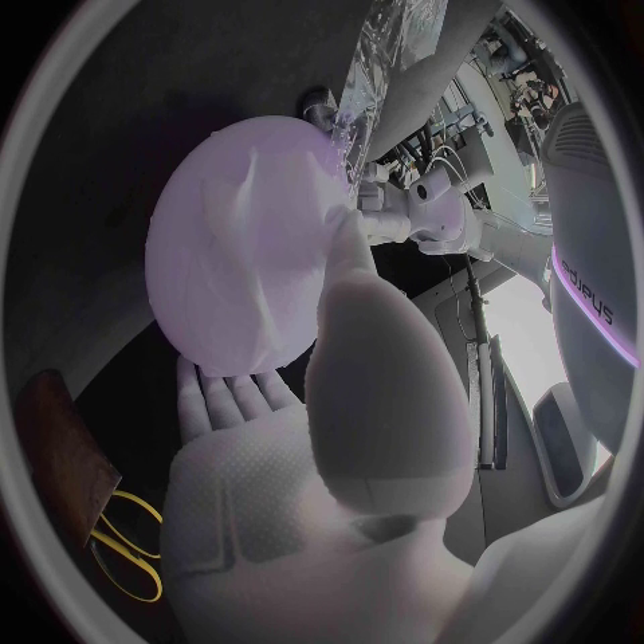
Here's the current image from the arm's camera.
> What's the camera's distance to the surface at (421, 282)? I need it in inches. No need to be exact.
99
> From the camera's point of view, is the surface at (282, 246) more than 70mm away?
yep
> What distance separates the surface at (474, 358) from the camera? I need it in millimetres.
501
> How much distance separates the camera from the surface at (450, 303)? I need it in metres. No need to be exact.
1.97
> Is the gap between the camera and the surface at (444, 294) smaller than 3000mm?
yep
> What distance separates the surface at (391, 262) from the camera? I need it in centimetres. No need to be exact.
256
